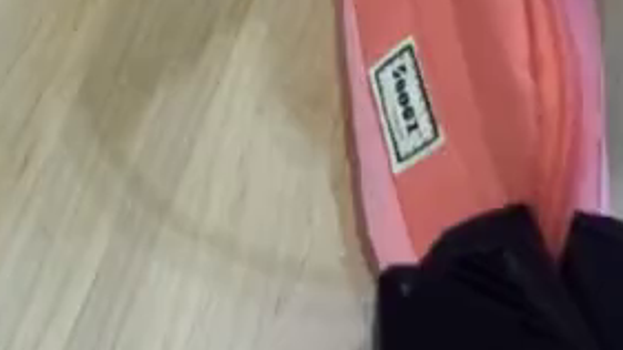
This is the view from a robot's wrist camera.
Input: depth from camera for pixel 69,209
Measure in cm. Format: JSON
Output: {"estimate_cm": 27.0}
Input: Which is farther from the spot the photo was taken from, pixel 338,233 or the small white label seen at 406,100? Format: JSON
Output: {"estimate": "pixel 338,233"}
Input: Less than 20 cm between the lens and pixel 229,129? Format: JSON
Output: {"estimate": false}
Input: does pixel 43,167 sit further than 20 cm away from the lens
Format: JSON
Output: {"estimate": true}
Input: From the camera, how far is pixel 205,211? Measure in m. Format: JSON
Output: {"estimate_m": 0.272}
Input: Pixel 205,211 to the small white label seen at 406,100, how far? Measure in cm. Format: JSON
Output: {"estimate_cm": 8.3}
